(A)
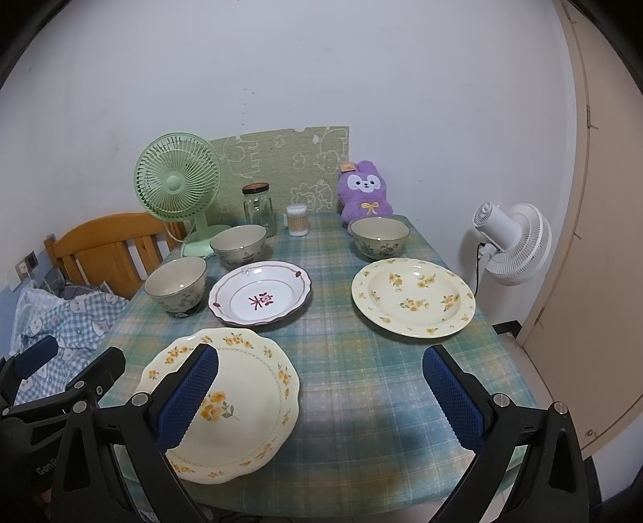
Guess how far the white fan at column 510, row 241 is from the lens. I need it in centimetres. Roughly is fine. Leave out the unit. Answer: 59
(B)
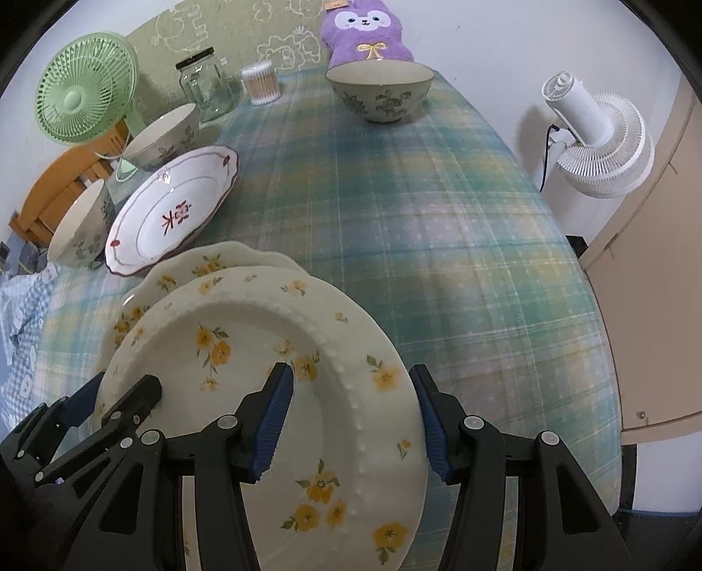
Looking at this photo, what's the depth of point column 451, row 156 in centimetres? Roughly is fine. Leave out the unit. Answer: 24
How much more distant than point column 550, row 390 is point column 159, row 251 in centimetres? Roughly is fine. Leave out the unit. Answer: 8
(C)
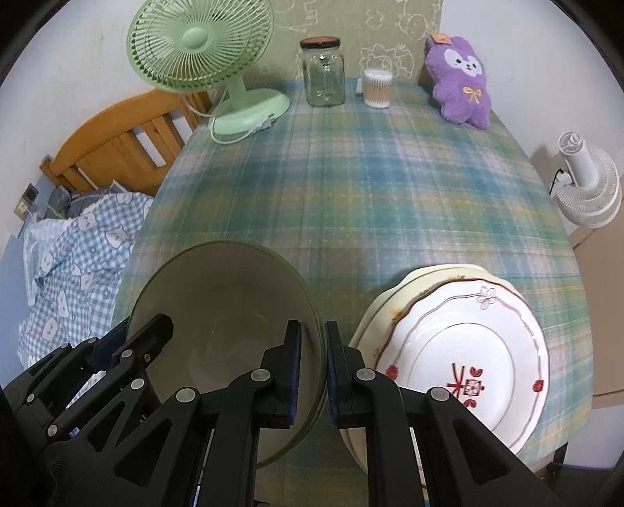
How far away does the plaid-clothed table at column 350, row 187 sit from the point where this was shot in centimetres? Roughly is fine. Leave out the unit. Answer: 29
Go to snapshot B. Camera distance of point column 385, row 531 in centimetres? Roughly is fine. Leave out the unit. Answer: 7
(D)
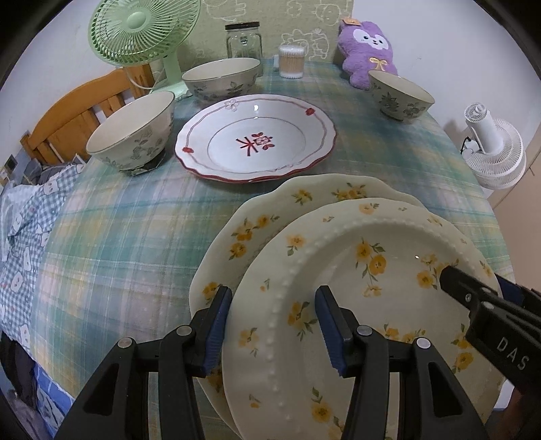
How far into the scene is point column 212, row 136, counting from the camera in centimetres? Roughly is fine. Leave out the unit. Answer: 23
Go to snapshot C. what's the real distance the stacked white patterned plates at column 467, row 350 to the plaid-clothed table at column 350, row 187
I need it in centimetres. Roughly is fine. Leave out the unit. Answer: 23
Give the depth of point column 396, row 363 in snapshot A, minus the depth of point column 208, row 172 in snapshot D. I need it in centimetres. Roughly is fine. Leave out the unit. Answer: 13
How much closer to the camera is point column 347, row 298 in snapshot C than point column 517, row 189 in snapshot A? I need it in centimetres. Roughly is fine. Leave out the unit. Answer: 46
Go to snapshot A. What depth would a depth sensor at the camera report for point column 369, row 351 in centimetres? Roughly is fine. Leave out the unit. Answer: 32
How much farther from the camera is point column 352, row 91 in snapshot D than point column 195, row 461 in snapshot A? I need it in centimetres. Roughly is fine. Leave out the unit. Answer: 15
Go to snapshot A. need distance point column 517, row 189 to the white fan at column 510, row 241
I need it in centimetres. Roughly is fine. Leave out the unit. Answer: 32
